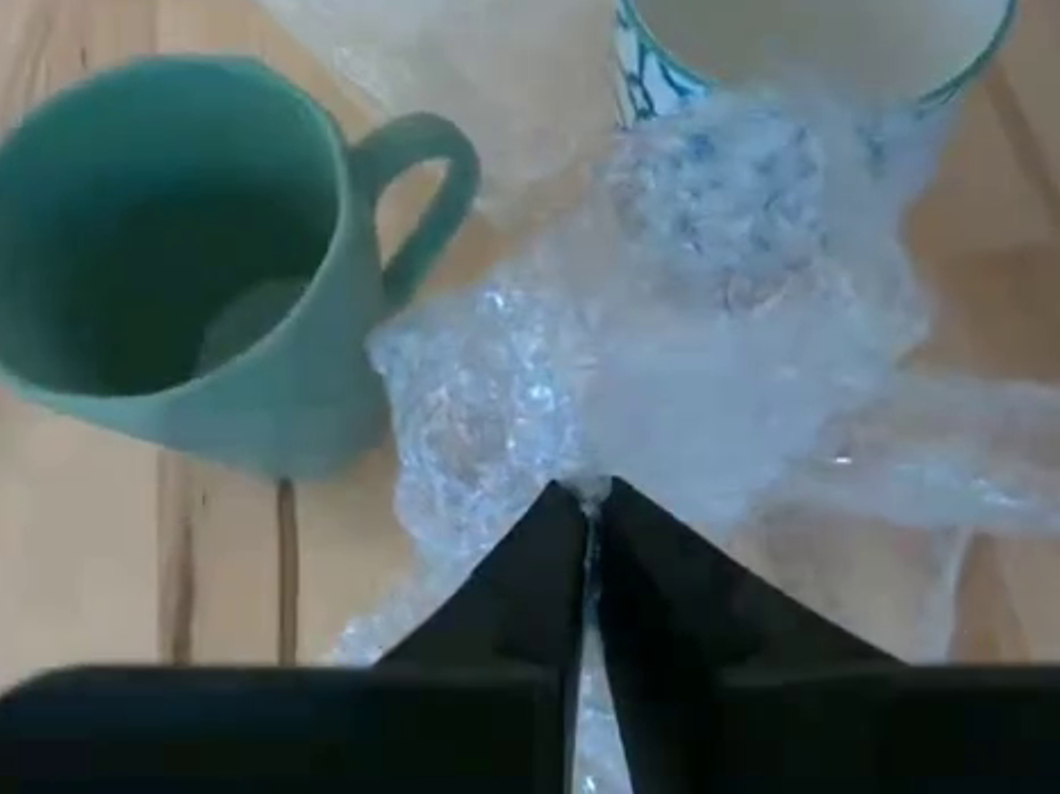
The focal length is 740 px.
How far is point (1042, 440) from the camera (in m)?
0.22
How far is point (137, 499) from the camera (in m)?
0.24
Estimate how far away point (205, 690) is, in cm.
3.3
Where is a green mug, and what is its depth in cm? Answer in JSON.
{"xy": [167, 246], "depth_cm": 22.0}
